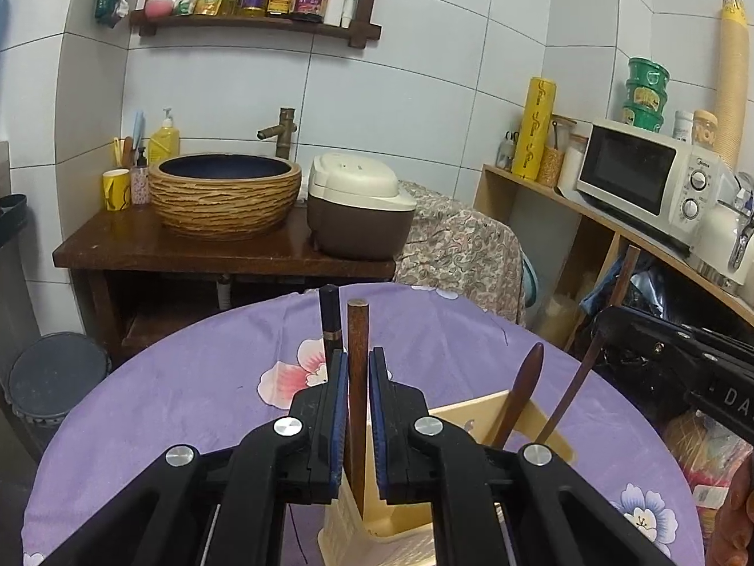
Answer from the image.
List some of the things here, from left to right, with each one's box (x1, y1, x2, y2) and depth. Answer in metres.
- yellow cup: [102, 168, 131, 211]; 0.772 m
- yellow soap bottle: [147, 108, 179, 165]; 0.863 m
- woven basin sink: [149, 154, 301, 240]; 0.637 m
- rice cooker: [307, 153, 417, 260]; 0.664 m

